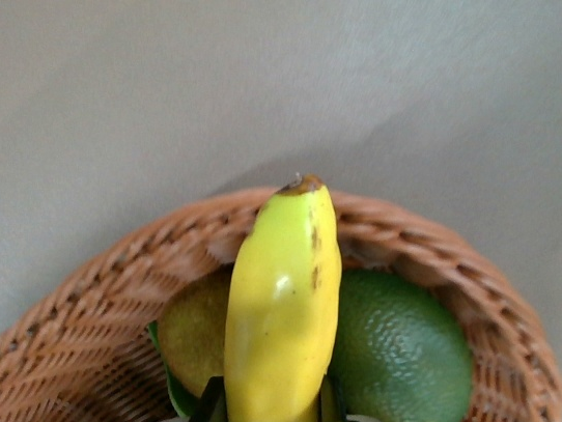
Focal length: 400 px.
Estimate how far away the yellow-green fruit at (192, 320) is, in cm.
18.1
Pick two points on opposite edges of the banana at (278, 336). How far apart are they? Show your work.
Physical size ≈ 3.8 cm
Edges: (225, 332), (332, 341)
Size in pixels = √((332 − 225)² + (341 − 332)²) = 107 px
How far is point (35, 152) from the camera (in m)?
0.212
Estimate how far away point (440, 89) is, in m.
0.206
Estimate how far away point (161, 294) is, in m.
0.192
